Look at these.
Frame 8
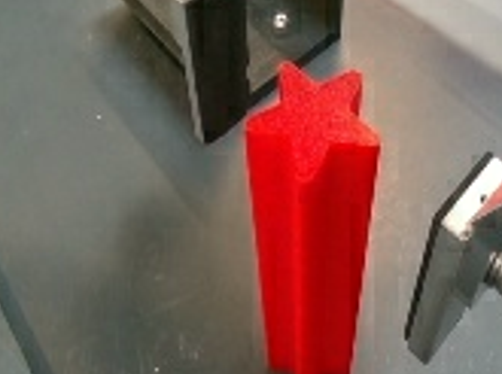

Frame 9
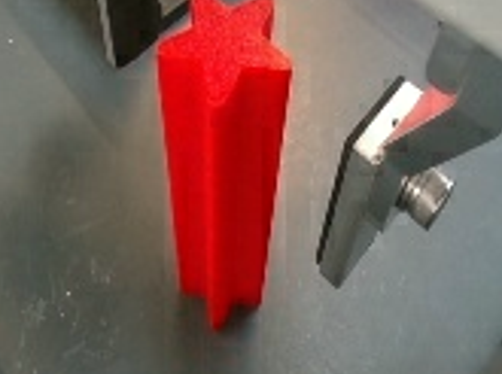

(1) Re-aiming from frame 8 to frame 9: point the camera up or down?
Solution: down
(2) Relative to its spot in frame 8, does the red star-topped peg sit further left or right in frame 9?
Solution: left
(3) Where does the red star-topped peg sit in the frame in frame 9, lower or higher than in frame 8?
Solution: higher
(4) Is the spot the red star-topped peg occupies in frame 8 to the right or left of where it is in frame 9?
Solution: right
